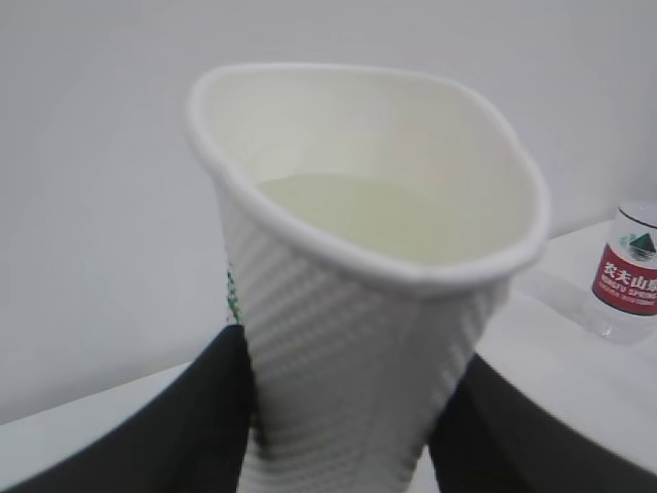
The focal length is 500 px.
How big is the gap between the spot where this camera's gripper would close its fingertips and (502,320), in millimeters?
437

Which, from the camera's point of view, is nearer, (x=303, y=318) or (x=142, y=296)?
(x=303, y=318)

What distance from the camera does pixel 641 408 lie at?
417 millimetres

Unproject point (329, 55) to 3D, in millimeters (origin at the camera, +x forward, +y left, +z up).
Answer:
(399, 0, 137)

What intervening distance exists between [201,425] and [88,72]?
29.0 centimetres

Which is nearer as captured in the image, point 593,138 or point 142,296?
point 142,296

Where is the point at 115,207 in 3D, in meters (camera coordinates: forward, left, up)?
(0.356, 0.150, 0.015)

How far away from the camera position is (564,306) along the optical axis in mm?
551

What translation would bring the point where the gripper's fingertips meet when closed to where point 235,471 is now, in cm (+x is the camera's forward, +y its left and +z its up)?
(-1.9, 2.1, -1.6)

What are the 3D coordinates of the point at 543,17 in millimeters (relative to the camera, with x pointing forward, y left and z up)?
(520, -219, 216)

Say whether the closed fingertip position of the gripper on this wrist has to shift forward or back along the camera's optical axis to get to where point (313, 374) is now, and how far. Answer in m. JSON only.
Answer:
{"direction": "back", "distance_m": 0.039}

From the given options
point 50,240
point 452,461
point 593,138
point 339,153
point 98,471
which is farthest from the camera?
point 593,138

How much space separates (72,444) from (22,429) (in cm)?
4.1

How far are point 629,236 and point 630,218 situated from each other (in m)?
0.017

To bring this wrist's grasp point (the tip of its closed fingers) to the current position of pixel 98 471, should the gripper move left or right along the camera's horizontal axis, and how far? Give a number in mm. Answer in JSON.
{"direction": "left", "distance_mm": 32}

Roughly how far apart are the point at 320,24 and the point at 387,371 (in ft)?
1.158

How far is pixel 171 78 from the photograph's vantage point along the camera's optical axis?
0.336 m

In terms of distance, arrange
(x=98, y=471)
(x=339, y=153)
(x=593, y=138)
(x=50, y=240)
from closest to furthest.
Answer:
1. (x=98, y=471)
2. (x=339, y=153)
3. (x=50, y=240)
4. (x=593, y=138)

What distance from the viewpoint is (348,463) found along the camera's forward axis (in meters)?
0.094

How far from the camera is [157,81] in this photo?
332 millimetres

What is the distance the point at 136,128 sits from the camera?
339 mm

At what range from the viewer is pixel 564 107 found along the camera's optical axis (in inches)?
24.01

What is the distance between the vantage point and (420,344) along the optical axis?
0.073 metres

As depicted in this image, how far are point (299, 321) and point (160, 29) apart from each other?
0.298 m

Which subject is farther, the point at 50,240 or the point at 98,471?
the point at 50,240

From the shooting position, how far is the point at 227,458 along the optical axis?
9.5 cm

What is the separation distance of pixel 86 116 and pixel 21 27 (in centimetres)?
5.9
